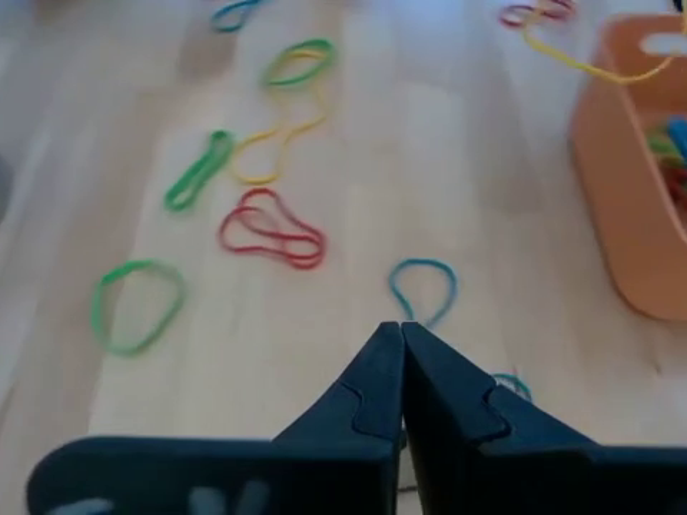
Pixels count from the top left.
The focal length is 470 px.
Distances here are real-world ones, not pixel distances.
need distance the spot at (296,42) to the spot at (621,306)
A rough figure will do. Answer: About 13 inches.
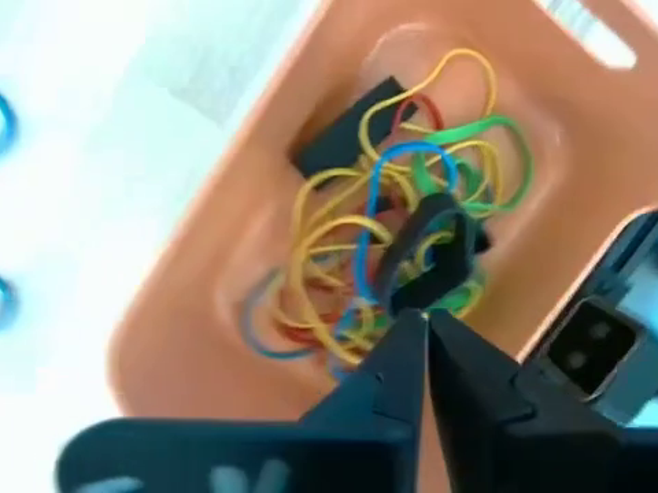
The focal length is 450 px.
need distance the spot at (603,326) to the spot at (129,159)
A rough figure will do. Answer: About 9 inches.
